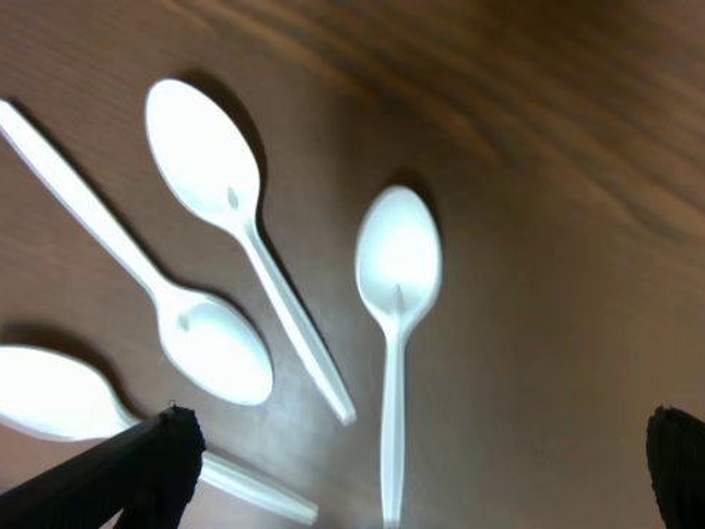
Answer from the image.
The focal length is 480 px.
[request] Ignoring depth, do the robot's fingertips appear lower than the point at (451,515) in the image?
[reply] no
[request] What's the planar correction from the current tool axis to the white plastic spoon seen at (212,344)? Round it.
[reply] left by 9 cm, down by 6 cm
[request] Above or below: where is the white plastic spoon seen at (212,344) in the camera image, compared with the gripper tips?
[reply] above
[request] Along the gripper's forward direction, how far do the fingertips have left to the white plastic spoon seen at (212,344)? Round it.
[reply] 11 cm
